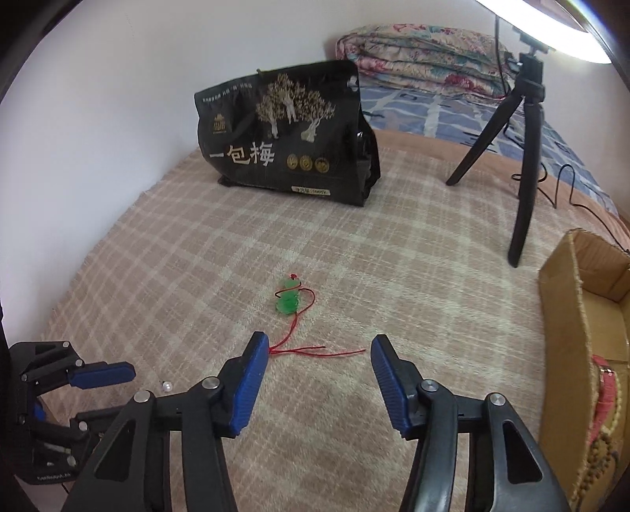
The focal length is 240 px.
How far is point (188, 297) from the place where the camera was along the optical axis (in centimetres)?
20.4

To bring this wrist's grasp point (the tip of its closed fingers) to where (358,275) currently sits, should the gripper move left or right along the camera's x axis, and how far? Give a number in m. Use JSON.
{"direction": "right", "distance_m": 0.032}

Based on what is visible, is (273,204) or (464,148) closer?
(273,204)

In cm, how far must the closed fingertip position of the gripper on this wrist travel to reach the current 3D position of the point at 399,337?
6.2

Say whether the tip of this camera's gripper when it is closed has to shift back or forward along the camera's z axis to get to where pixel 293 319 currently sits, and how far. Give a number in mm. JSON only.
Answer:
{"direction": "forward", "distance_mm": 47}

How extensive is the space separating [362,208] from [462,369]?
0.178 metres

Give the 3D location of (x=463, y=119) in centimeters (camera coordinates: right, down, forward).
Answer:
(39.7, -41.6, 46.5)

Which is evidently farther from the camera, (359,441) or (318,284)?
(318,284)

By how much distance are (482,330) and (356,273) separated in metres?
0.110

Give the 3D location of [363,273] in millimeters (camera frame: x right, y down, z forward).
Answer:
(37, 0, 192)

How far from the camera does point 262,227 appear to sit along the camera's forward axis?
0.246m

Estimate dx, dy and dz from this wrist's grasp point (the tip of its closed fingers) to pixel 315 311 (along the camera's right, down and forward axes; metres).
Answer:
(-0.002, -0.008, 0.048)

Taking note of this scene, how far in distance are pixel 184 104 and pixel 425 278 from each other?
56.7 cm

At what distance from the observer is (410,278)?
0.597 ft

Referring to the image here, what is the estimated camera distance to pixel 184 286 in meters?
0.214

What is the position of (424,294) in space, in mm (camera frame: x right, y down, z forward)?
(82, 16, 171)

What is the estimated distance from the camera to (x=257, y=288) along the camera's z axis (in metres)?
0.199

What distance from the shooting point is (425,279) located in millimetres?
179

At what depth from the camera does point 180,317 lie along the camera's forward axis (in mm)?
192

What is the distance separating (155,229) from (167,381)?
0.226 metres

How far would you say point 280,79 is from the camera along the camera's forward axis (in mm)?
176

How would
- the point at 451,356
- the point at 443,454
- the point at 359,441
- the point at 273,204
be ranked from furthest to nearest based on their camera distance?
the point at 273,204, the point at 451,356, the point at 359,441, the point at 443,454

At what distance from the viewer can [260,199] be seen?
281 mm

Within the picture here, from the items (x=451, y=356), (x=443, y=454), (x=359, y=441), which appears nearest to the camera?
(x=443, y=454)

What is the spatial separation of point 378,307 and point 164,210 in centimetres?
33.9

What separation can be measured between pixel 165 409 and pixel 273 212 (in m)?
0.228

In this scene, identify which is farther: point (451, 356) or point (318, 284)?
point (318, 284)
